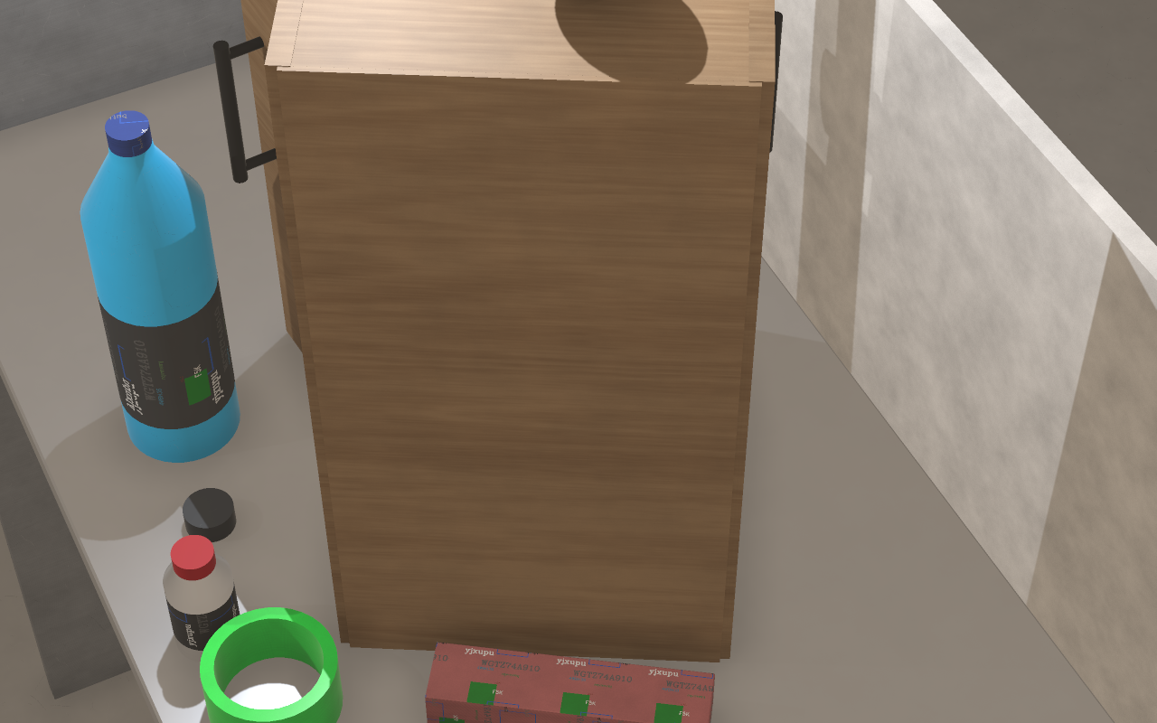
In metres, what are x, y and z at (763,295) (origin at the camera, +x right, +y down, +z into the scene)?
(0.151, -0.054, 1.969)

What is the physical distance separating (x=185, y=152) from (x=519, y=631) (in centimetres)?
60.2

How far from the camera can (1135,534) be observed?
1.89 metres

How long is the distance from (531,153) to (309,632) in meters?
0.48

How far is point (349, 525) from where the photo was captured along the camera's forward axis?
1632 millimetres

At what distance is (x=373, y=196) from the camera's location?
139.6cm

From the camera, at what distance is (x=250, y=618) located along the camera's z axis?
169.8 centimetres

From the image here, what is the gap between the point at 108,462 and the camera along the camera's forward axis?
1.85 meters

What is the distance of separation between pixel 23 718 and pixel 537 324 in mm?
1404

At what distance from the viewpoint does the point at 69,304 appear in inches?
77.34

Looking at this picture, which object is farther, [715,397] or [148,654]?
[148,654]

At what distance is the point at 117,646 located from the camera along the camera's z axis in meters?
2.68

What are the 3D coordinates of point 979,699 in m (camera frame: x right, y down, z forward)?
(0.284, 0.239, 1.709)

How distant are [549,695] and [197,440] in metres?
0.36

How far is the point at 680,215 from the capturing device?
139.5 cm

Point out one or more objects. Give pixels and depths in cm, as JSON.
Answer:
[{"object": "cap", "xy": [210, 514], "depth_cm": 179.7}]

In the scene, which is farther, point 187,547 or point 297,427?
point 297,427

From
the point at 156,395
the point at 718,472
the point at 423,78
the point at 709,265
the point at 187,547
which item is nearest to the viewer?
the point at 423,78
